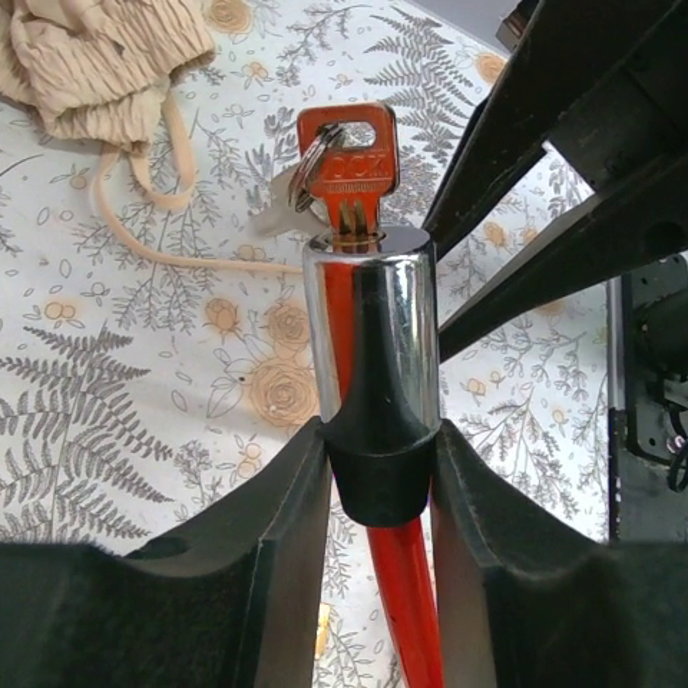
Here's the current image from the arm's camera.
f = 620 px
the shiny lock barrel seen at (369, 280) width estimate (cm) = 2.3
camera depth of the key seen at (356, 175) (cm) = 11.1
